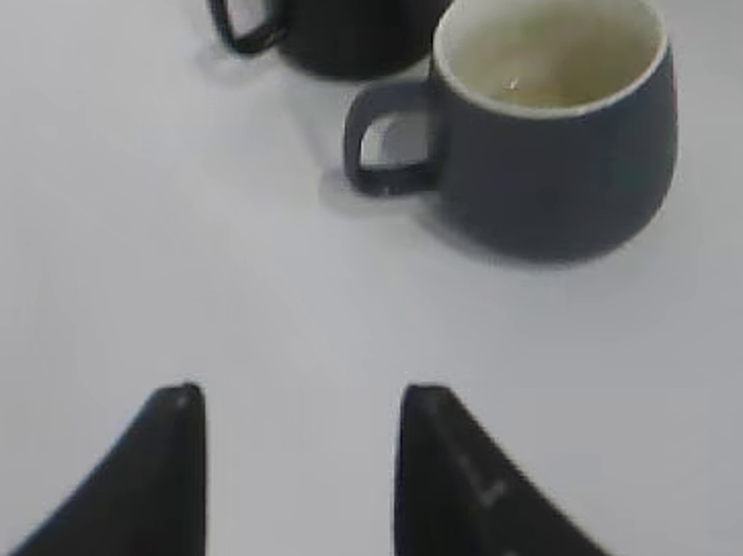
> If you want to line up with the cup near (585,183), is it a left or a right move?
right
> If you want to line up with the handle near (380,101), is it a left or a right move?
right
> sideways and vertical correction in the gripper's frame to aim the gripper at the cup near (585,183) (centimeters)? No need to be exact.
right by 10 centimeters and down by 5 centimeters
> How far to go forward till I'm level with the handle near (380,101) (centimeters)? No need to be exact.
approx. 25 centimeters
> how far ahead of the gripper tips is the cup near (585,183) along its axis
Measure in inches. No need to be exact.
approx. 9 inches
